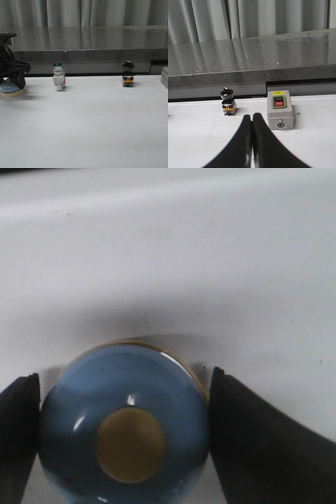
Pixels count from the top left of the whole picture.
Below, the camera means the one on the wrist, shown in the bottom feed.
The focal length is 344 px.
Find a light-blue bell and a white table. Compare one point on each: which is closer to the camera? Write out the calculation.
Light-blue bell: at (124, 423), depth: about 9.4 cm
White table: at (124, 259), depth: about 13.9 cm
Comparison: 9.4 < 13.9
Closer: light-blue bell
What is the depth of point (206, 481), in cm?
13.0
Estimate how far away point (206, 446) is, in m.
0.102
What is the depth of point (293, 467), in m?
0.065
